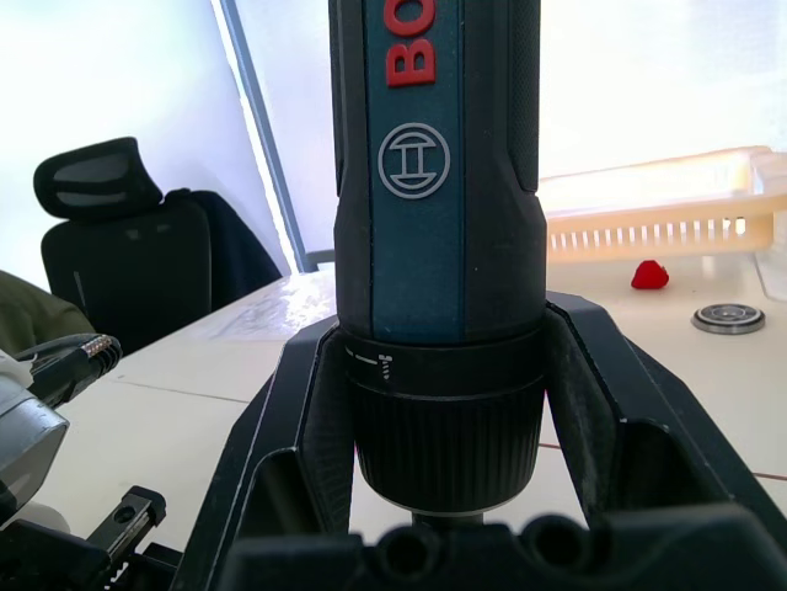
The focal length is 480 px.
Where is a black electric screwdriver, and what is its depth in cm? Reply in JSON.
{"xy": [440, 233], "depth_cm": 7.4}
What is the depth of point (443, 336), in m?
0.076
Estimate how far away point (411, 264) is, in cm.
7.6
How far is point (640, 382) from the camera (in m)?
0.064
